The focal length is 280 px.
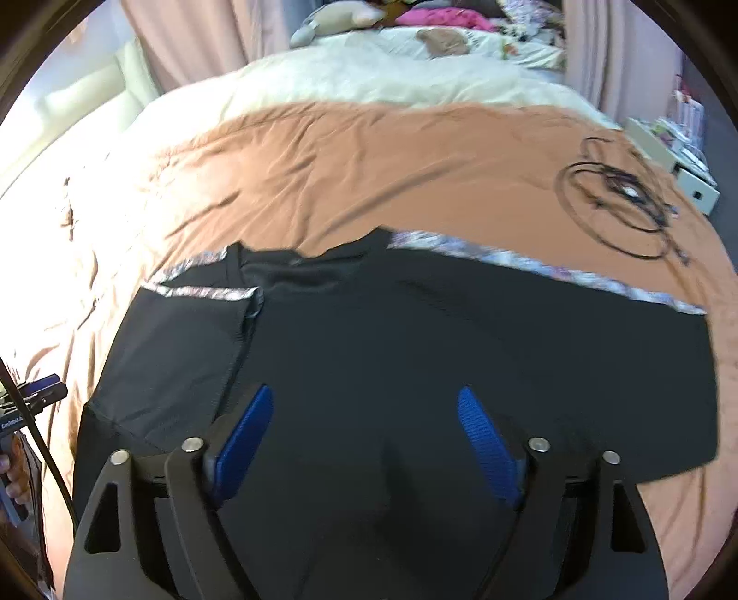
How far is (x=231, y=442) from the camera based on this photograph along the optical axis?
6.9 cm

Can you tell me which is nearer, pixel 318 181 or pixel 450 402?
pixel 450 402

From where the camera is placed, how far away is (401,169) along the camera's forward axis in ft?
1.290

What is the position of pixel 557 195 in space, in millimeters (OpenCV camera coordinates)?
(270, -165, 323)

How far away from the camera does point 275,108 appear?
50.7 centimetres

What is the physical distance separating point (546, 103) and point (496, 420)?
74.0 cm

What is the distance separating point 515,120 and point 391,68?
0.317m

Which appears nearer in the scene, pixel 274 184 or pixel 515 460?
pixel 515 460

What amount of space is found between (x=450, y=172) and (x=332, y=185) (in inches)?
6.87

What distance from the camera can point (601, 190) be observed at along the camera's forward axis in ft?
1.031

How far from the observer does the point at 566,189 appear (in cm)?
32.7

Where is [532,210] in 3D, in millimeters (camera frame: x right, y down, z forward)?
(214, -133, 318)

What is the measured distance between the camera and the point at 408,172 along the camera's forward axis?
386 millimetres

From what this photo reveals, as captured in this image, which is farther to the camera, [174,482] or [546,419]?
[546,419]

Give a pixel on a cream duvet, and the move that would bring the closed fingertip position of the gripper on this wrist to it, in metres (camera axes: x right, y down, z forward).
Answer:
[392,78], offset (0.056, -0.570, 0.374)

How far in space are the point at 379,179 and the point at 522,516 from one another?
419mm

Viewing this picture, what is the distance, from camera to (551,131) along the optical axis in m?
0.401

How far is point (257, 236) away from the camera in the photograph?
1.186 feet
